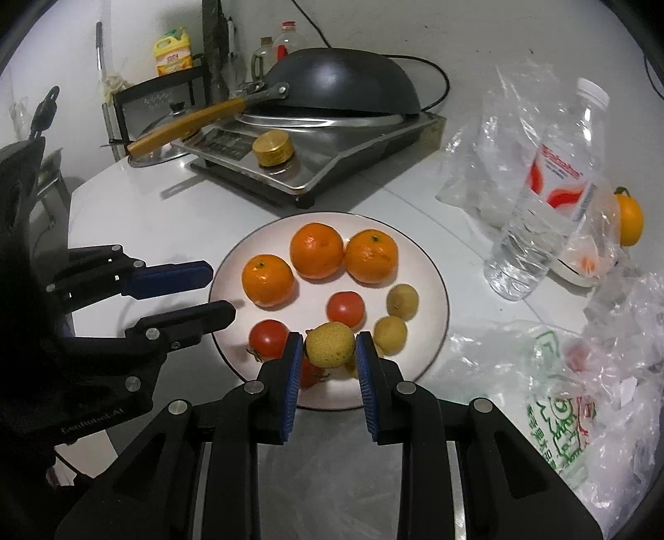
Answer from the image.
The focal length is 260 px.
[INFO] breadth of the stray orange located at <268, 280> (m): 0.04
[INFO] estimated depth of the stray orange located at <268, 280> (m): 0.18
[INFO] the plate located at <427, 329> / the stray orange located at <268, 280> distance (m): 0.12
